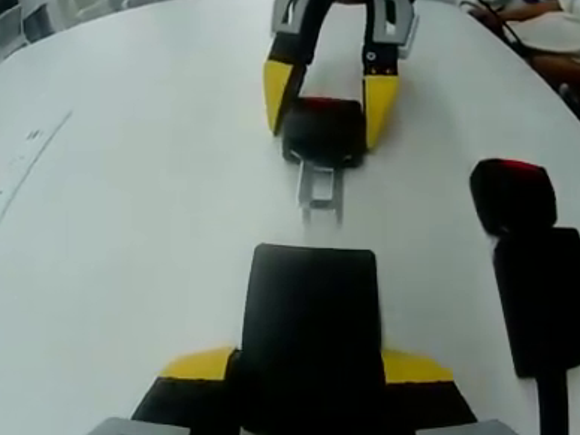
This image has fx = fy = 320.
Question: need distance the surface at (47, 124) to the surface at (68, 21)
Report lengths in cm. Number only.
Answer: 338.9

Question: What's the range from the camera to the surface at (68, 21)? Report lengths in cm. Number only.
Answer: 218.4

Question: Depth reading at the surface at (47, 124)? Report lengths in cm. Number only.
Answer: 25.3

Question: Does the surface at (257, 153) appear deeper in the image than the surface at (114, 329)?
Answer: yes

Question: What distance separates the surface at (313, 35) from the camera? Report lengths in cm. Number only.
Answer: 19.9

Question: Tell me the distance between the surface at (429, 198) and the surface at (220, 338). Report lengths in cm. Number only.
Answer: 13.9

